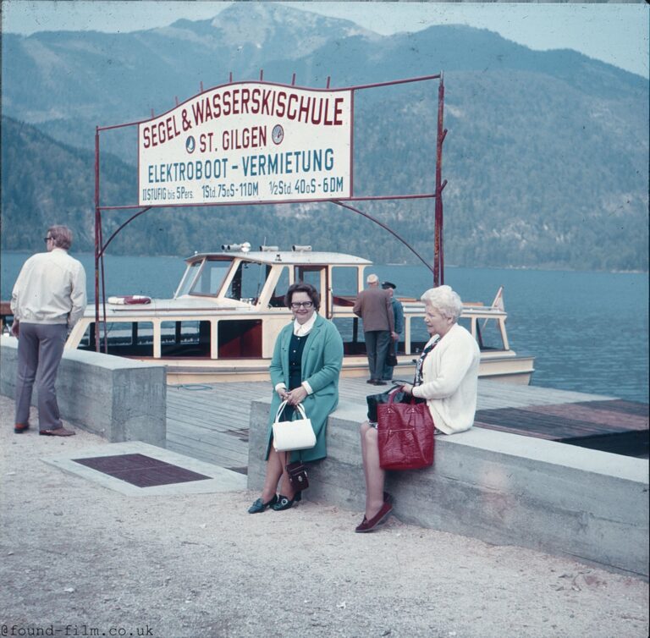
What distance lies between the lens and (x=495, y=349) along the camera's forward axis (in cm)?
2270

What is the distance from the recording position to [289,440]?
6.26m

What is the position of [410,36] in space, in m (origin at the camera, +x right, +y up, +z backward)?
(0.78, 2.56, -8.69)

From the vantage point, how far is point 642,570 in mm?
4496

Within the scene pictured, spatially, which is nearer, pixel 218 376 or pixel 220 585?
pixel 220 585

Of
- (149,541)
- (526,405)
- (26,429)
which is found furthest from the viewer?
(526,405)

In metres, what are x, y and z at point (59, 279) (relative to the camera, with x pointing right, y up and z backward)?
(-2.37, 0.35, -8.58)

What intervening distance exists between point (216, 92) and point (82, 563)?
7.34m

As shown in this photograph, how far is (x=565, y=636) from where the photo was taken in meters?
4.02

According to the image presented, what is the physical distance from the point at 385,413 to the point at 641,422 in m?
8.83

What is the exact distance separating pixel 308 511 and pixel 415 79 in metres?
4.39

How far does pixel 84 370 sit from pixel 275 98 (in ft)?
11.8

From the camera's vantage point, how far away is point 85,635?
4.05 m

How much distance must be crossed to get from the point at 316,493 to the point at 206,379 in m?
10.6

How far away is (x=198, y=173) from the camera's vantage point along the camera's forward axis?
1155 centimetres

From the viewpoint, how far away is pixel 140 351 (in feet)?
60.6

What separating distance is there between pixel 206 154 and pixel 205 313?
6.21 metres

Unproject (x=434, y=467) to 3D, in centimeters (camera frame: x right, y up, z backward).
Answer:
(64, -87, -564)

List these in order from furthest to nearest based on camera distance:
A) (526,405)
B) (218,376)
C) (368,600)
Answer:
1. (218,376)
2. (526,405)
3. (368,600)

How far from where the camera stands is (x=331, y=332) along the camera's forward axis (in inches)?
254

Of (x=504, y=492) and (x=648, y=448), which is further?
(x=648, y=448)

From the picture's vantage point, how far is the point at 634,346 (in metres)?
79.3

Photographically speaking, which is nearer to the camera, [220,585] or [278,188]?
[220,585]
